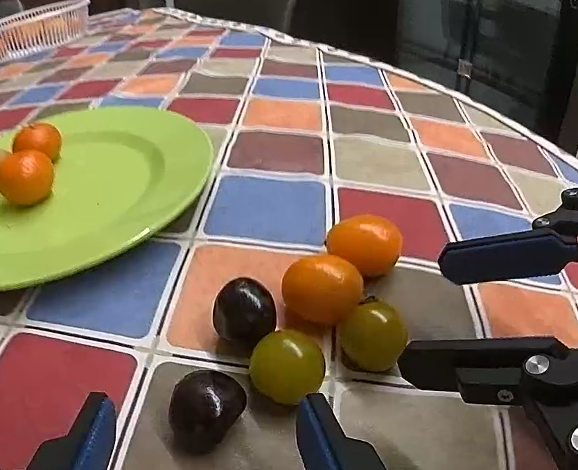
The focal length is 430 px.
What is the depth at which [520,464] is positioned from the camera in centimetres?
14.0

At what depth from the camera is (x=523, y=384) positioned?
9.5 centimetres

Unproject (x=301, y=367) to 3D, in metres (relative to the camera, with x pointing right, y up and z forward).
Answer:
(0.005, -0.048, 0.149)

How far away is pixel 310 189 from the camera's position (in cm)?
28.0

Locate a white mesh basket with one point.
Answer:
(34,29)

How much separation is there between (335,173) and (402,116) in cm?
15.0

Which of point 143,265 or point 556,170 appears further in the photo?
point 556,170

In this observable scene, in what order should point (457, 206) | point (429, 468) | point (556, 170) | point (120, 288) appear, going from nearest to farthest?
point (429, 468)
point (120, 288)
point (457, 206)
point (556, 170)

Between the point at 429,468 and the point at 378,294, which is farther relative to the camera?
the point at 378,294

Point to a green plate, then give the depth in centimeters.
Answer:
(100,231), 22.1 centimeters

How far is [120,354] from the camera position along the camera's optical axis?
0.170 meters

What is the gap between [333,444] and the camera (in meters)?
0.091

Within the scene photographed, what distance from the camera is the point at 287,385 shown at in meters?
0.146

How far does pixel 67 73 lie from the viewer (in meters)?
0.519

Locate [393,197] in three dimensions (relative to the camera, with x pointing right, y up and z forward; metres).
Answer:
(0.071, 0.026, 0.281)

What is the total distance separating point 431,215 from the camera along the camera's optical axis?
0.883 feet

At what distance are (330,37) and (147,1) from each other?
1.041m

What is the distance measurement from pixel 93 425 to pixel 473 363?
0.107 m

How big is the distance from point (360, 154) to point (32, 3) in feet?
7.793
